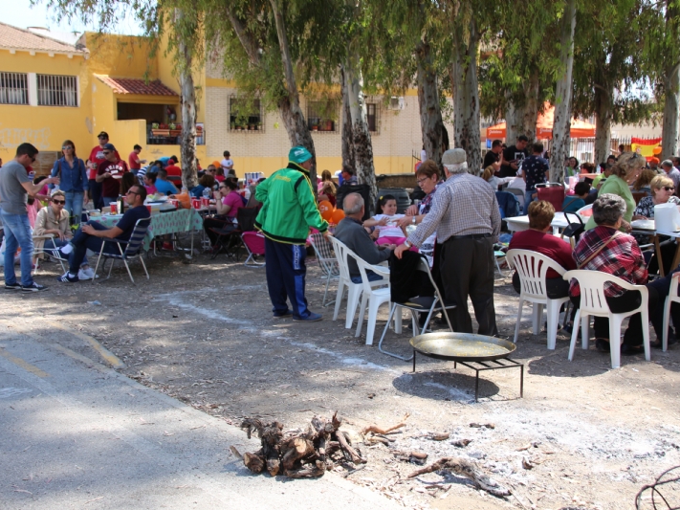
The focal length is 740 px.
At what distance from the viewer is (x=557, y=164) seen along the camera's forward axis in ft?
49.7

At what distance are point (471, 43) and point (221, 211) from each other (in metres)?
6.08

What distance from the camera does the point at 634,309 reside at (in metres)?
6.18

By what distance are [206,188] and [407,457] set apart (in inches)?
410

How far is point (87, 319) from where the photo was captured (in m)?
8.06

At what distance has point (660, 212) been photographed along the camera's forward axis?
7890 millimetres

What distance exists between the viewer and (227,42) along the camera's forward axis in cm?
1453

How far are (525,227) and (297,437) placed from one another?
244 inches

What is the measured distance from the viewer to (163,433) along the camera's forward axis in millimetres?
4651

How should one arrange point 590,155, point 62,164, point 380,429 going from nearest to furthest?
point 380,429 → point 62,164 → point 590,155

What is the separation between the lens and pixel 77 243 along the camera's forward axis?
1000 centimetres

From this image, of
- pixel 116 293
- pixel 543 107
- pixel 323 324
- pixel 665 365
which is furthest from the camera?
pixel 543 107

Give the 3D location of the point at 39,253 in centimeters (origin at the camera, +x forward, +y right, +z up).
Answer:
(1076, -438, 3)

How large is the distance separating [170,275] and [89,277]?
45.6 inches

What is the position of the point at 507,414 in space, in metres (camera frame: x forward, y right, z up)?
(5.00, 1.12, -1.07)

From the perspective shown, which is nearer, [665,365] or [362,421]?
[362,421]

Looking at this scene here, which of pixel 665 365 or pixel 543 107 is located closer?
pixel 665 365

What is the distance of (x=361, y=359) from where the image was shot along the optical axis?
6.42 m

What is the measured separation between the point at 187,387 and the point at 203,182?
8.98 meters

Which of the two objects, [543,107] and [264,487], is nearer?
[264,487]

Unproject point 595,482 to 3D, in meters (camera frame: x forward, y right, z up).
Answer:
(4.00, 1.37, -1.22)

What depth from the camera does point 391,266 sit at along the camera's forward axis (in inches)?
255

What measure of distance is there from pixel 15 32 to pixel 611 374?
109 ft
